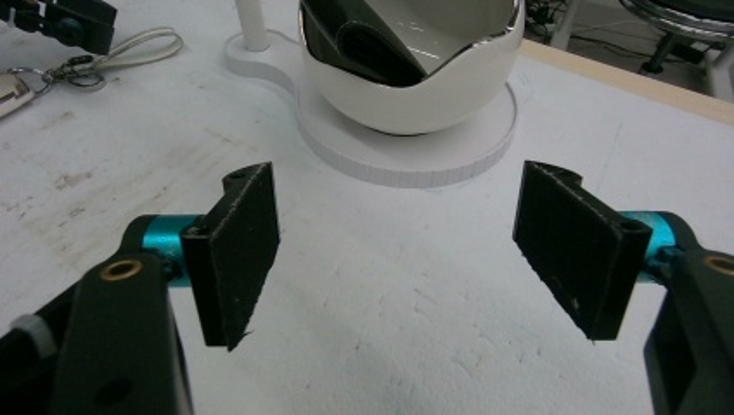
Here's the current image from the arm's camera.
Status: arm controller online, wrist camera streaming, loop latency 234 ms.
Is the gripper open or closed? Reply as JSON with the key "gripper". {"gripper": "open"}
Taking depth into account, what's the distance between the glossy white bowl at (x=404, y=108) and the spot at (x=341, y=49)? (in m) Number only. 0.049
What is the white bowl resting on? The bowl is resting on a flat white base on the table.
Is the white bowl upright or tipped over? The white bowl is upright.
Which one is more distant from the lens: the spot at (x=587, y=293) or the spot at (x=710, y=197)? spot at (x=710, y=197)
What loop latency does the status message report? 234 ms
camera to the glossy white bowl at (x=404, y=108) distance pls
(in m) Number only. 0.205
